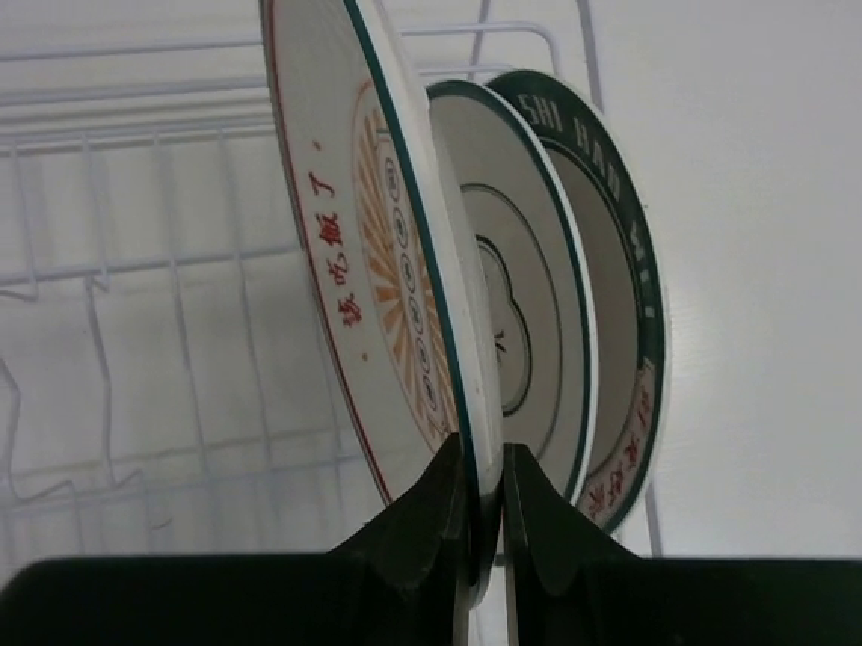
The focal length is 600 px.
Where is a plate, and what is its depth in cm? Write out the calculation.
Pixel: (518, 207)
Edges: (484, 86), (578, 488)
Span in pixels = √((578 - 484)² + (488 - 86)²) = 413 px
True span ≈ 12.6 cm
Distance = focal length × true span / span in pixels = 600 × 12.6 / 413 = 18.3 cm
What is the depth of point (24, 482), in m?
0.293
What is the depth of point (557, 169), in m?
0.200
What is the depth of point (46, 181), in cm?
29.2
